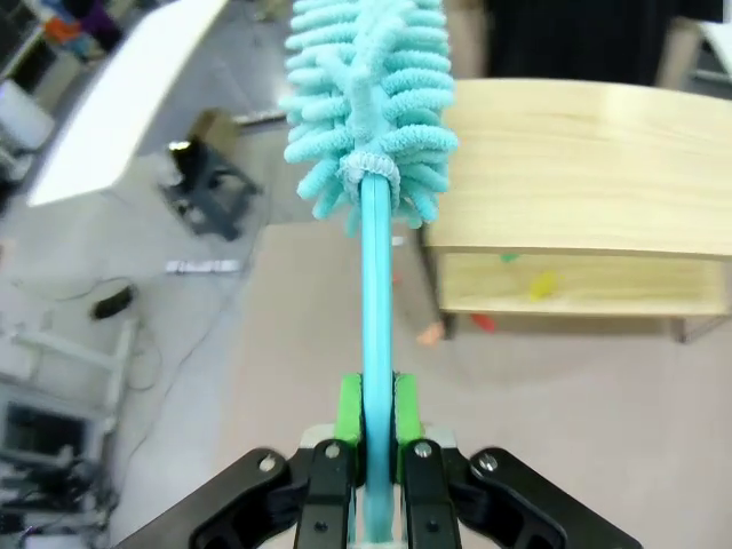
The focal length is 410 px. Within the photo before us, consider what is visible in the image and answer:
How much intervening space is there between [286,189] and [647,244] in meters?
1.879

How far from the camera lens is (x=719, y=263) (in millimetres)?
425

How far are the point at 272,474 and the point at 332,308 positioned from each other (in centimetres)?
63.0

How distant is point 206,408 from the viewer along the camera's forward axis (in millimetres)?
1645

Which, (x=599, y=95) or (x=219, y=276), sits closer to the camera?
(x=599, y=95)

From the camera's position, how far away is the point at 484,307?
495 mm

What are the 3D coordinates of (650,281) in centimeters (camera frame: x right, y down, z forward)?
(35.4, 0.0, 44.8)

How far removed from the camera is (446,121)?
15.18 inches

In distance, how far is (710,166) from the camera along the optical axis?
29.4 centimetres

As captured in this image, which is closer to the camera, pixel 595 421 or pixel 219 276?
pixel 595 421

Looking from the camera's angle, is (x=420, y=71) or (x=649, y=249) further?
(x=649, y=249)

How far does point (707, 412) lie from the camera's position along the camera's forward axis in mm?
493

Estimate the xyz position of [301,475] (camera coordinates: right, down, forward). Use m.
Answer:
(-0.019, 0.051, 0.100)

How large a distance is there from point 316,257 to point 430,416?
1.166 ft

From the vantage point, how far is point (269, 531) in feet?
0.313

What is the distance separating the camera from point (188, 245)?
2.026 metres

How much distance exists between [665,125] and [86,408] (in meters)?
2.215

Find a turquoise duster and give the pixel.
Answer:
[370,109]
